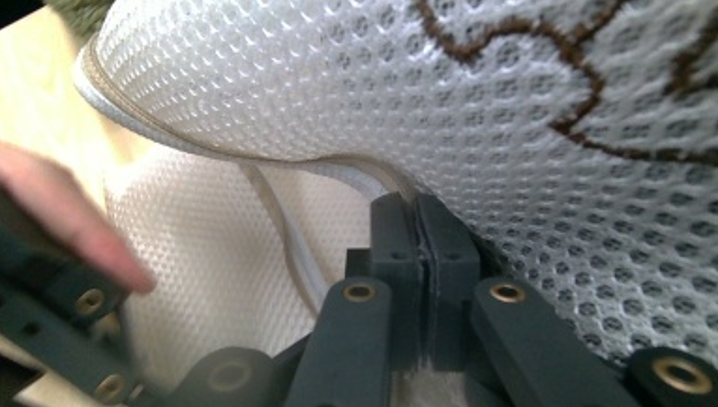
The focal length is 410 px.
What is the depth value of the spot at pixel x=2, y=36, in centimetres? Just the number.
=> 38.6
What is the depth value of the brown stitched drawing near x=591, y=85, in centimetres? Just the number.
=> 5.4
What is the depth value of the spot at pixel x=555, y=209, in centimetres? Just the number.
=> 7.2
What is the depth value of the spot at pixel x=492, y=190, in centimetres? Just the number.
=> 7.6
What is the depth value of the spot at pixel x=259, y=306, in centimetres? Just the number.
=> 16.3
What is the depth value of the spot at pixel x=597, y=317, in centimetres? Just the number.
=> 7.5
